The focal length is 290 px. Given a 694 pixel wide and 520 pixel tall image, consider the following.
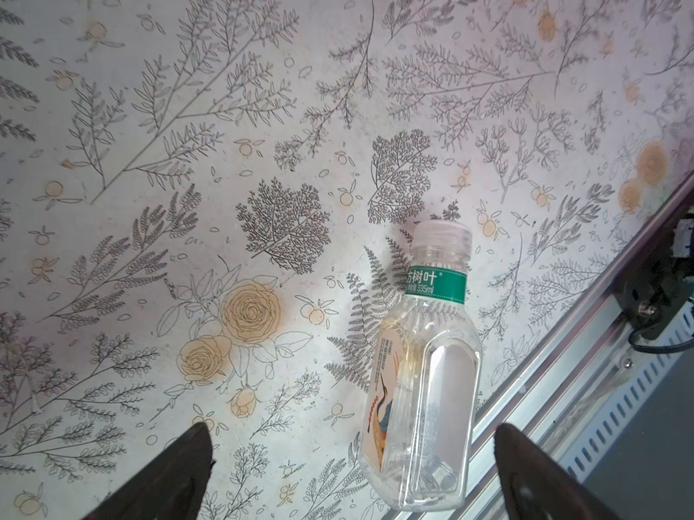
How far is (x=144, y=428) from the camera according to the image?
0.600 ft

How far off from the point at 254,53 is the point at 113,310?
174 millimetres

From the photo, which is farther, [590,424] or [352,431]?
[590,424]

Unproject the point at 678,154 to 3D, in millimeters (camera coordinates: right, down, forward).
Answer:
(332, -98, 288)

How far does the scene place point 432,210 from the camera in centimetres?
22.7

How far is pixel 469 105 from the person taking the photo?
0.233m

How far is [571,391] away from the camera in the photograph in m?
0.261

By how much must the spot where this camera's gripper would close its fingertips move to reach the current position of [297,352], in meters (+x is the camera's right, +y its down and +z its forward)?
(-0.037, 0.006, 0.113)

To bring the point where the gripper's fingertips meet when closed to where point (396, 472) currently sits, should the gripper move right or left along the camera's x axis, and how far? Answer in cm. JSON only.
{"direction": "right", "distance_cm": 2.6}

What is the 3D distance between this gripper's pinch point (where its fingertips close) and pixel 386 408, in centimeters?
8.8

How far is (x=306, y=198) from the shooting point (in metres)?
0.204

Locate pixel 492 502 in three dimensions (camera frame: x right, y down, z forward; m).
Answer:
(0.128, 0.200, 0.243)

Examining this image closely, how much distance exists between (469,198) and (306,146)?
0.133 meters

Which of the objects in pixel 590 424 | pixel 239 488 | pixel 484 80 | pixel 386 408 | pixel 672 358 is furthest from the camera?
pixel 672 358

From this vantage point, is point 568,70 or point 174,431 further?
point 568,70

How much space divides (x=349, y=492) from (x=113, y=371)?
0.180m

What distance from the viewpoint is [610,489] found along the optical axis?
10.71 inches

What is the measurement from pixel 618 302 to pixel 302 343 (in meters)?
0.300

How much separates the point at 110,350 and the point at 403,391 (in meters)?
0.178

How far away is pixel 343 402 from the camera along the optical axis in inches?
8.36

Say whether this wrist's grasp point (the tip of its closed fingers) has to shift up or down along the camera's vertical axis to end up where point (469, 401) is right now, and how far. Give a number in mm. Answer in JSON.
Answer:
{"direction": "down", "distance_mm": 27}

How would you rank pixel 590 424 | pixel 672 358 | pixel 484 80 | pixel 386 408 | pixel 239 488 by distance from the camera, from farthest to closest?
pixel 672 358, pixel 590 424, pixel 484 80, pixel 239 488, pixel 386 408

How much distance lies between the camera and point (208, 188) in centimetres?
19.1

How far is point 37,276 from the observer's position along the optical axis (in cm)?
17.1

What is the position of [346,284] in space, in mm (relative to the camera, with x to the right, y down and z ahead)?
(-1, 18, 212)

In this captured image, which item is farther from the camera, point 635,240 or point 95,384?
point 635,240
